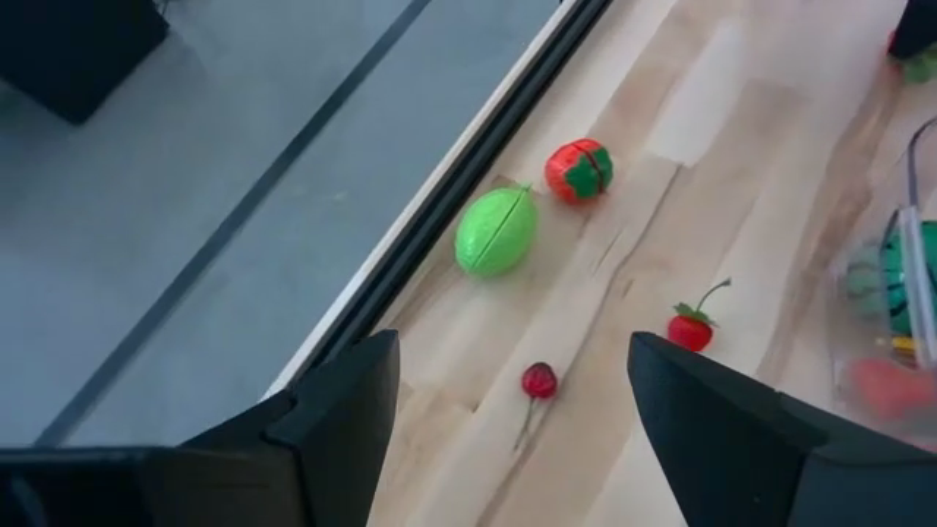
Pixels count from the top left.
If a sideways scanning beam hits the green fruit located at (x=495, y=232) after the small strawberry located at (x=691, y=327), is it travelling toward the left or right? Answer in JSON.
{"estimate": "left"}

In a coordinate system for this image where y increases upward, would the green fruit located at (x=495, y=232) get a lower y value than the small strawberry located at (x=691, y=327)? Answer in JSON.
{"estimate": "no"}

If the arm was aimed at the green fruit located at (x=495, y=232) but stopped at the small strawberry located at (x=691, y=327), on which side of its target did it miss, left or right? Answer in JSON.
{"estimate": "right"}

